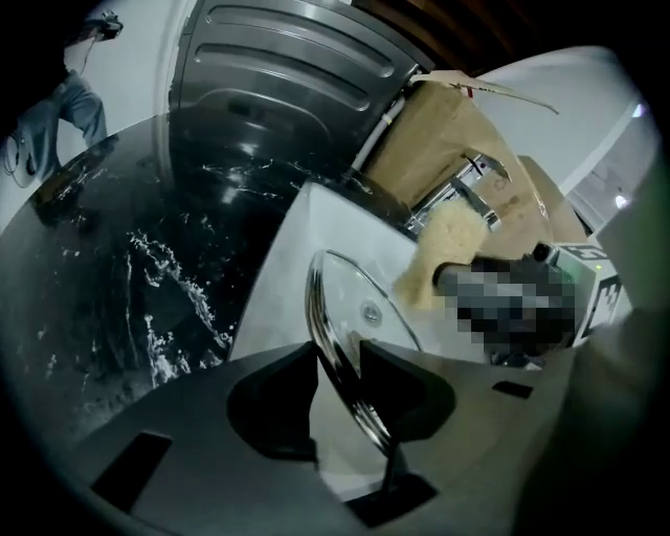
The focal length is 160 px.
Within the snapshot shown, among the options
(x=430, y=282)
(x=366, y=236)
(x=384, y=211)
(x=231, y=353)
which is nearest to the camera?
(x=231, y=353)

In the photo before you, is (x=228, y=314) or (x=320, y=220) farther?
(x=320, y=220)

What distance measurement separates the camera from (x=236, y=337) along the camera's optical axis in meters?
0.064

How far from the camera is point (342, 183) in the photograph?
0.210m

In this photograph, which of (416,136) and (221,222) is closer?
(221,222)

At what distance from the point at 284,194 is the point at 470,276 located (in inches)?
6.47

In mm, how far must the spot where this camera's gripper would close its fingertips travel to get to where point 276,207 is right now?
115

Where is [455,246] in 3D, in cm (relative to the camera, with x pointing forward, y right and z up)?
(10.1, 8.9, 1.5)

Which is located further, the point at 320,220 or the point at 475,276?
the point at 320,220

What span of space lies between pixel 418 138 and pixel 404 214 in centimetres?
16.1

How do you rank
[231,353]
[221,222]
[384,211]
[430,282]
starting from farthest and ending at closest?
[384,211] → [430,282] → [221,222] → [231,353]

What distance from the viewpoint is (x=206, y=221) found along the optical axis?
8.1cm

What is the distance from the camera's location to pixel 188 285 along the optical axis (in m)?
0.060

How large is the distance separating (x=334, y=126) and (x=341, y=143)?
4.8 centimetres

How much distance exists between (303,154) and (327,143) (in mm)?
189

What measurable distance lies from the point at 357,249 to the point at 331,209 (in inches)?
3.66

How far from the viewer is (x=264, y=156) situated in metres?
0.151

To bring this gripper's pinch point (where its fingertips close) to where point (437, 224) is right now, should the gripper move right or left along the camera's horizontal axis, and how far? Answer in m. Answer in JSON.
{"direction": "right", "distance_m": 0.067}

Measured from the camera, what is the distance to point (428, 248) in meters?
0.111

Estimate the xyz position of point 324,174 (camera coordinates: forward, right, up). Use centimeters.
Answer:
(19.7, -1.7, 12.6)

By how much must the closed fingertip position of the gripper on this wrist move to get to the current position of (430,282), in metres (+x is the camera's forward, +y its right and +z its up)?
(0.006, 0.068, 0.041)

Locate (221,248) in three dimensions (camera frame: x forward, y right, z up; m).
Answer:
(0.078, -0.065, 0.010)

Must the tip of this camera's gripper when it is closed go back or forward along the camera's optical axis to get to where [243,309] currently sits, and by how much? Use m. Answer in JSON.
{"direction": "back", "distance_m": 0.040}

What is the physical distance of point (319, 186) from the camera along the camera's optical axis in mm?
210

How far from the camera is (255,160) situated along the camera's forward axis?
139mm

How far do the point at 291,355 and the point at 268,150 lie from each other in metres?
0.222

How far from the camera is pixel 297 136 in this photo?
1.008ft
